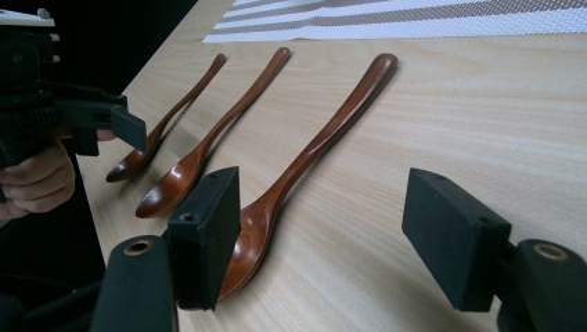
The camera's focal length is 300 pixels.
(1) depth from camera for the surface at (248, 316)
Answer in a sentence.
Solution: In this image, the depth of the surface at (248, 316) is roughly 14.9 centimetres.
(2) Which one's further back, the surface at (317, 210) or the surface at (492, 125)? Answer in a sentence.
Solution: Of the surface at (317, 210) and the surface at (492, 125), the more remote from the camera is the surface at (317, 210).
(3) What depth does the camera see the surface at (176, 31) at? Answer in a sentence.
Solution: From the viewpoint of this photo, the surface at (176, 31) is 57.2 centimetres away.
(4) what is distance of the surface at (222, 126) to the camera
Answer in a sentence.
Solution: From the viewpoint of this photo, the surface at (222, 126) is 25.3 centimetres away.
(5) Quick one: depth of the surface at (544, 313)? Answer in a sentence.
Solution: From the viewpoint of this photo, the surface at (544, 313) is 4.9 centimetres away.
